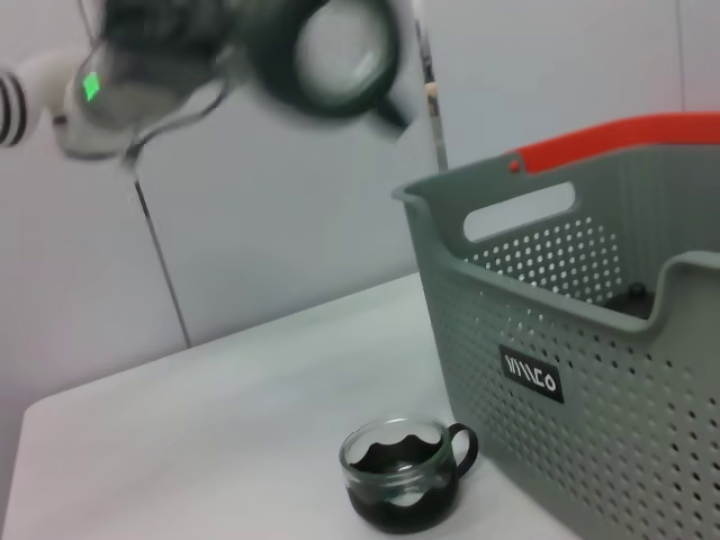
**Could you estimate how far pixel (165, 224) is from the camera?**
0.859 m

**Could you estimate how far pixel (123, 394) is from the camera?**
0.769 m

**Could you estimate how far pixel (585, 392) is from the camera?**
0.350 m

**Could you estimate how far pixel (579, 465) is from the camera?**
0.377 m

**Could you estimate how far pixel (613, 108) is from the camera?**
0.965 m

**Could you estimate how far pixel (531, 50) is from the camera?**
0.910 m

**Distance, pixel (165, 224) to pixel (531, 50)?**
0.529 m

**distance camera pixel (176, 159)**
0.845 m

